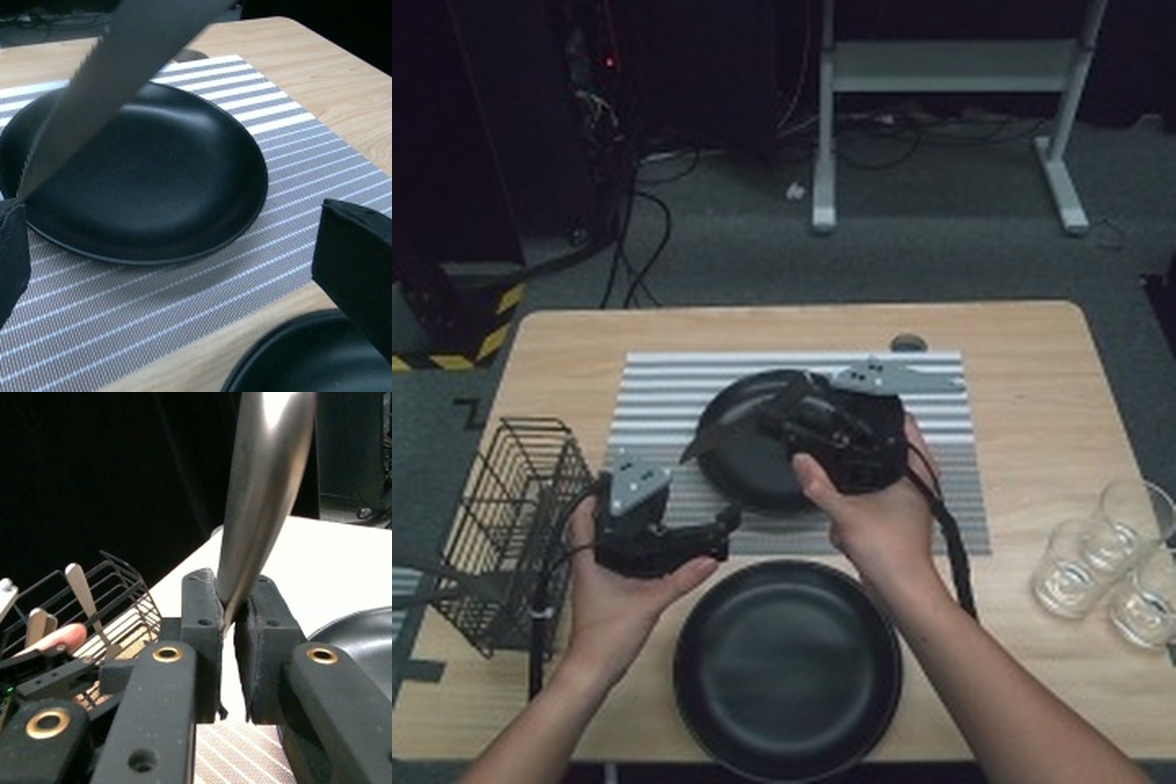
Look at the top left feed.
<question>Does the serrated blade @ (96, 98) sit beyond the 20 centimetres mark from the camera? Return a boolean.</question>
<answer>False</answer>
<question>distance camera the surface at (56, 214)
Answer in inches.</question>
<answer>It's 9.2 inches away.</answer>
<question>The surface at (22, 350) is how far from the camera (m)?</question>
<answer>0.185 metres.</answer>
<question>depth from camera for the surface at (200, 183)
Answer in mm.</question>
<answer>The surface at (200, 183) sits about 294 millimetres away.</answer>
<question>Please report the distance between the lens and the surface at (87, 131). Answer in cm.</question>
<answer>Roughly 10.7 centimetres.</answer>
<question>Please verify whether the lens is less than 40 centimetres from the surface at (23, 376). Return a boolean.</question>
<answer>True</answer>
